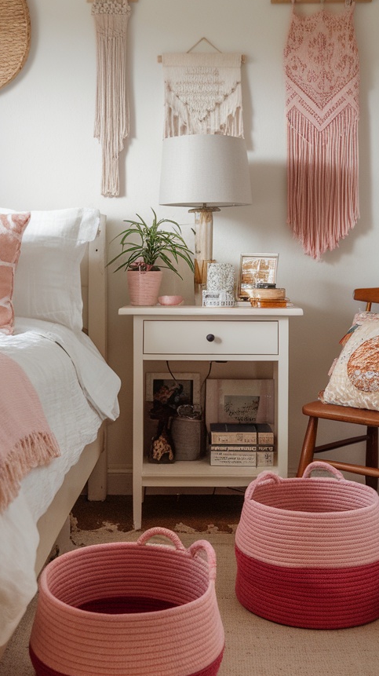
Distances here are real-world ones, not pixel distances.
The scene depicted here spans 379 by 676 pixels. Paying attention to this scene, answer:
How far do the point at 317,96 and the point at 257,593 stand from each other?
1819mm

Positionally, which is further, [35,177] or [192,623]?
[35,177]

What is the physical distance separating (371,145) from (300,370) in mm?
884

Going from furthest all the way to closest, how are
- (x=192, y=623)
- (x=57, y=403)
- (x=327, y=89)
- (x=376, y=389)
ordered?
(x=327, y=89), (x=376, y=389), (x=57, y=403), (x=192, y=623)

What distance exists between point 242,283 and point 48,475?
1.30 metres

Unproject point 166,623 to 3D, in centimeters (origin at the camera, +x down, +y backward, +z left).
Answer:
(50, -132, 4)

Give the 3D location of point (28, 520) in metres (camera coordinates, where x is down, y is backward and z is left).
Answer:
(0.31, -1.31, 0.28)

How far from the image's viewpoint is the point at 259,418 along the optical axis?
281 cm

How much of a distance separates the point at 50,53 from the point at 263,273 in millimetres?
1150

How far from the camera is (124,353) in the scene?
2887 millimetres

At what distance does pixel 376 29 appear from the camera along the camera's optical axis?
9.17 feet

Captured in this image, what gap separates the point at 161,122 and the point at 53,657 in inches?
79.6

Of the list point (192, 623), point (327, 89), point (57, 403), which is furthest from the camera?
point (327, 89)

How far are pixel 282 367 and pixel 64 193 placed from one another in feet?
3.51

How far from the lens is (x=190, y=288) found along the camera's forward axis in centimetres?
288

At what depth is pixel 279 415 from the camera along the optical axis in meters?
2.49

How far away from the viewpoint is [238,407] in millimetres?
2787

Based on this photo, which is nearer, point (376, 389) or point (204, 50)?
point (376, 389)

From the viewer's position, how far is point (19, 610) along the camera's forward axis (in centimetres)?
114

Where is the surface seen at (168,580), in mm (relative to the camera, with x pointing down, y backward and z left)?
(529, -1657, 46)

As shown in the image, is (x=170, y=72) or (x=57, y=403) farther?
(x=170, y=72)

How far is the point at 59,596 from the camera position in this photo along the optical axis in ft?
5.17

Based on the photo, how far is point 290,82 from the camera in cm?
279
